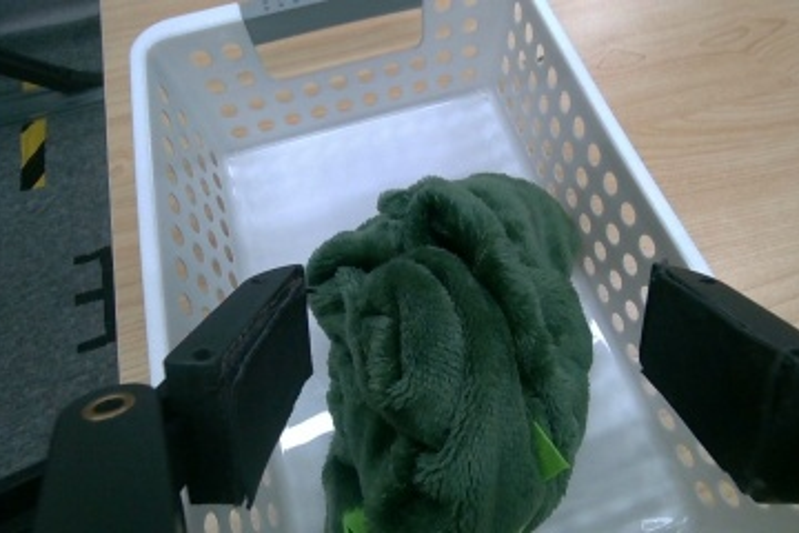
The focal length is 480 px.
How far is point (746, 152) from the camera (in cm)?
26.1
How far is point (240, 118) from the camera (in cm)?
24.3
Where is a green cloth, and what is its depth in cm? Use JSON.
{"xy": [444, 303], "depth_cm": 12.5}
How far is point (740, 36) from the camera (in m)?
0.296
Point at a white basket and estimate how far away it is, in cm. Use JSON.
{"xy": [271, 154], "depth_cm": 26.0}
